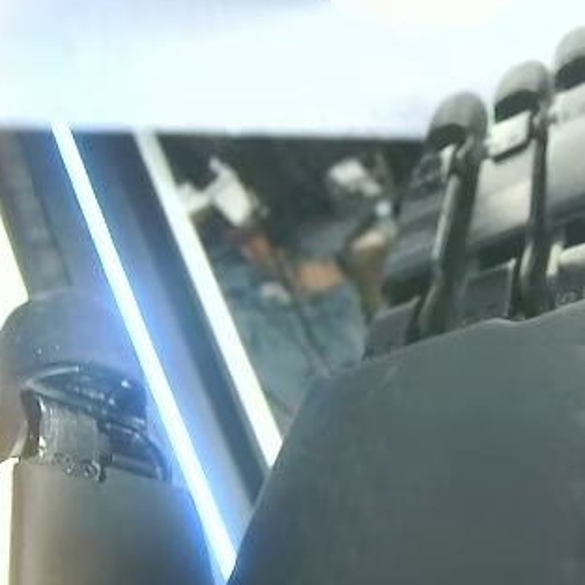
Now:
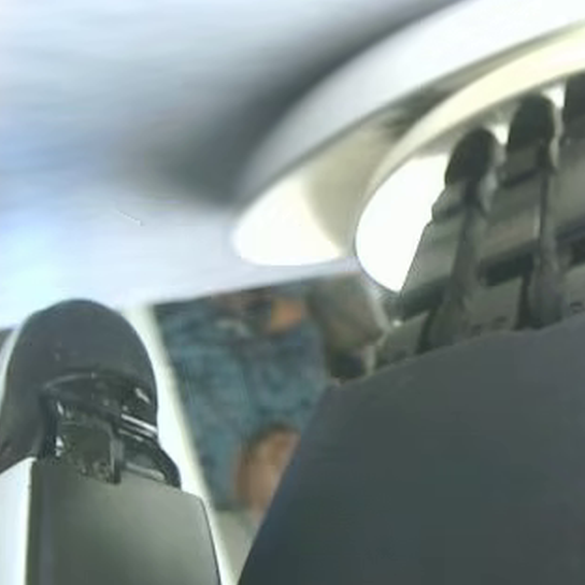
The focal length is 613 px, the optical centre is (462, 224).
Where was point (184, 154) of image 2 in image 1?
out of view
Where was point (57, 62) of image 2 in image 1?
out of view
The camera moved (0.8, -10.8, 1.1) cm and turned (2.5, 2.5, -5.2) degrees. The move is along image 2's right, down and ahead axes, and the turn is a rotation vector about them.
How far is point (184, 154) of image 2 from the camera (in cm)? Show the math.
Match in image 1: out of view, so can't triangulate
Estimated depth ≈ 18.2 cm
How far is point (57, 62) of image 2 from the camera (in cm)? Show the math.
Match in image 1: out of view, so can't triangulate
Estimated depth ≈ 12.3 cm
